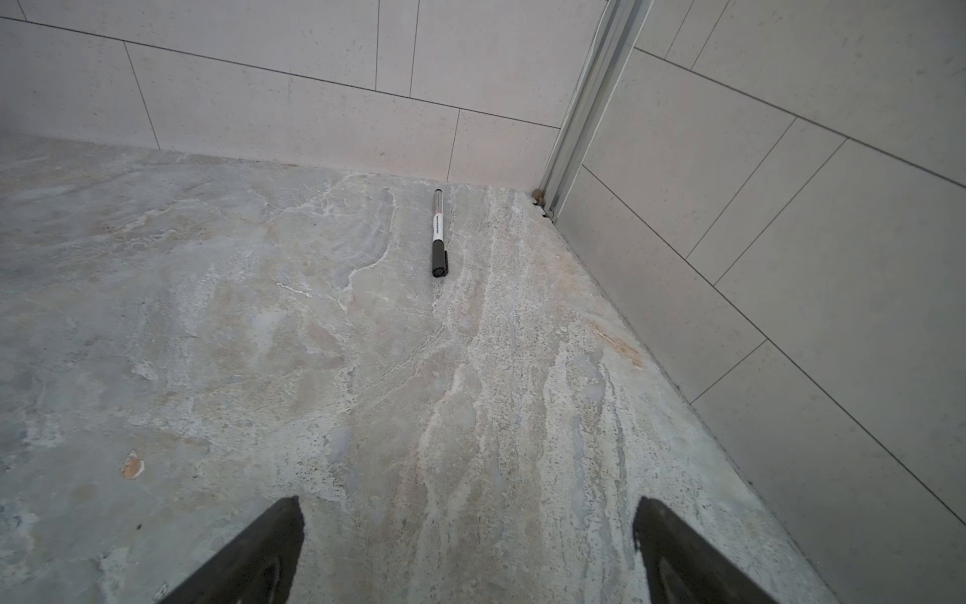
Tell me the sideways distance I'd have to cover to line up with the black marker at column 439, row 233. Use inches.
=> Estimate: 1.5 inches to the left.
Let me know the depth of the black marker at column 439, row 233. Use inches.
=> Approximately 12.9 inches.
